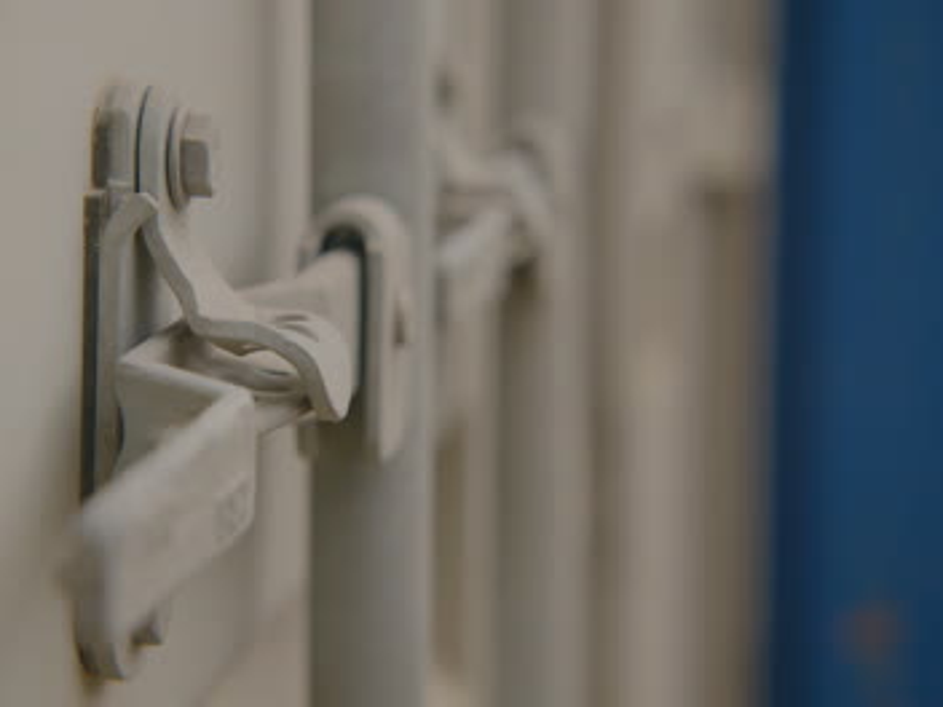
[request] Along the viewing direction, how far away is the bolt head @ (199, 156)?
[reply] 52.8 centimeters.
[request] How long is the bolt head @ (199, 156) from one end to the other?
[reply] 2.0 centimeters.
[request] The metal latch @ (207, 368) — how long is it?
[reply] 13.4 centimeters.
